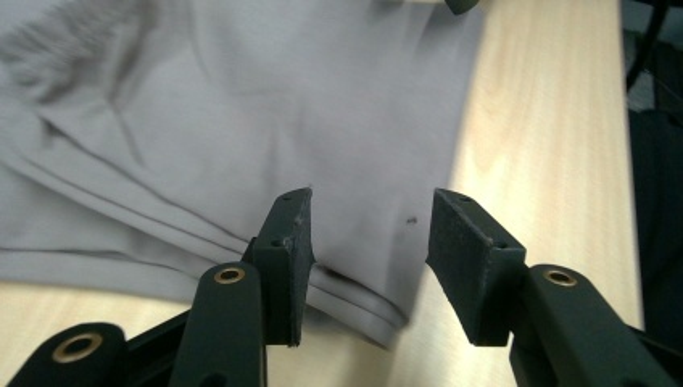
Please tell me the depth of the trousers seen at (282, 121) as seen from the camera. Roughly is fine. 18 cm
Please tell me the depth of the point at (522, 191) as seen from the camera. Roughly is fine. 17 cm
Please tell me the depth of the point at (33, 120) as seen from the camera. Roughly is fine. 18 cm
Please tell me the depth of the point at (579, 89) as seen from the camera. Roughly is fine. 20 cm
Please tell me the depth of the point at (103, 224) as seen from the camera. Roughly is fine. 16 cm
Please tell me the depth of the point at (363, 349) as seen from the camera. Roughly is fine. 13 cm
